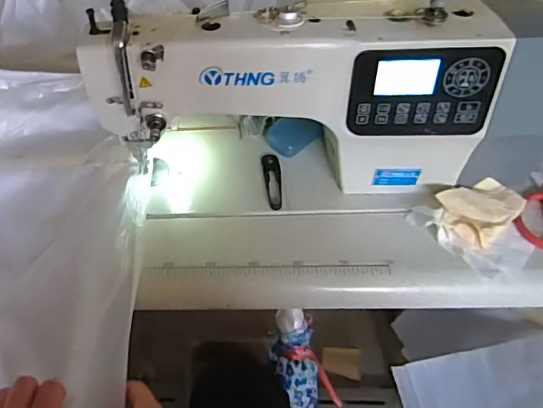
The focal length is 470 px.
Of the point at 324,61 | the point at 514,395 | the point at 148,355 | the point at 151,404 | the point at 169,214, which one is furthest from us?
the point at 148,355

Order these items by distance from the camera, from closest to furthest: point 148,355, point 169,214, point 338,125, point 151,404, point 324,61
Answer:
point 151,404 → point 324,61 → point 338,125 → point 169,214 → point 148,355

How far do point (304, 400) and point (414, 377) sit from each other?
0.229 m

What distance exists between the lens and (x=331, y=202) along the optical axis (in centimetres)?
65.0

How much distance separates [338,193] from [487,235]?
0.173 metres

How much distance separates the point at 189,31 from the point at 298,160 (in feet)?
0.865

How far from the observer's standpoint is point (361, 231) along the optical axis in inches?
24.41

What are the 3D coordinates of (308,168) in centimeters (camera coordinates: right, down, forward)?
(4.6, -5.3, 68.6)

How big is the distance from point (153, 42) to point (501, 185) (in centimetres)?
47.2

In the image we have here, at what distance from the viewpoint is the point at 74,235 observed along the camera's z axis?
0.551 metres

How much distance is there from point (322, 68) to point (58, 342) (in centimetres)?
40.0

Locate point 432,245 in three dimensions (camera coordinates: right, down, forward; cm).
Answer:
(18.0, 4.3, 60.3)

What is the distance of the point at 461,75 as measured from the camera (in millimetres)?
529

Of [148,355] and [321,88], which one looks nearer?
[321,88]

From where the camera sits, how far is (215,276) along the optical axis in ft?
1.856

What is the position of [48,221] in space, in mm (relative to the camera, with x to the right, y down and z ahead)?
(-283, 22, 561)

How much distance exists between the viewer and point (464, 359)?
0.853 metres

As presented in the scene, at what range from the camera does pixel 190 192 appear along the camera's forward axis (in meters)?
0.654

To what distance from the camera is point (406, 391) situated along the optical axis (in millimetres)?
874

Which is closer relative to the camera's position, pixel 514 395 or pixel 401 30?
pixel 401 30

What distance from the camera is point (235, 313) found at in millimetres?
1201

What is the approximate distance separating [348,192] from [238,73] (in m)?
0.236

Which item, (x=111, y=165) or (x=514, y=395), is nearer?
(x=111, y=165)
